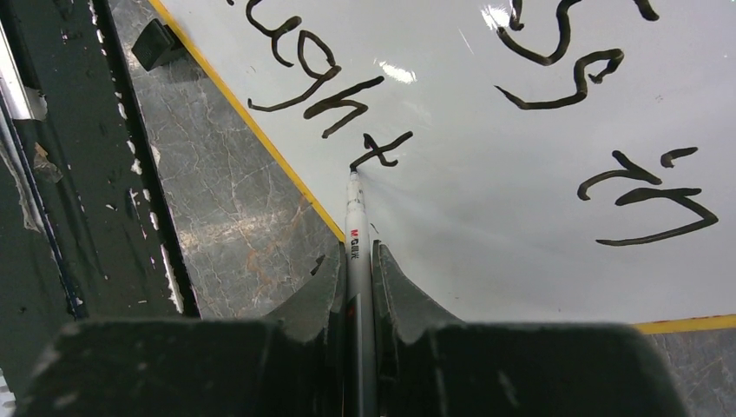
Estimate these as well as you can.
Question: Judging from the image, how far is the surface at [395, 38] from the grey marker at [356, 226]?
Answer: Approx. 3.0 in.

Question: Depth ordering question: the grey marker at [356, 226] in front of the surface at [118, 119] relative to the camera? (Y/N)
Answer: Y.

Question: quick q: the surface at [699, 207] farther from cam than the surface at [353, 160]? (Y/N)
Answer: N.

Question: Work out whether the surface at [98, 69] or the surface at [395, 38] is the more distant one.
Answer: The surface at [98, 69].

Question: How far back from the lens is the surface at [466, 269]?
Answer: Approx. 7.5 in.

Question: Tell me the distance from the camera to the surface at [569, 130].
Answer: Approx. 5.2 in.

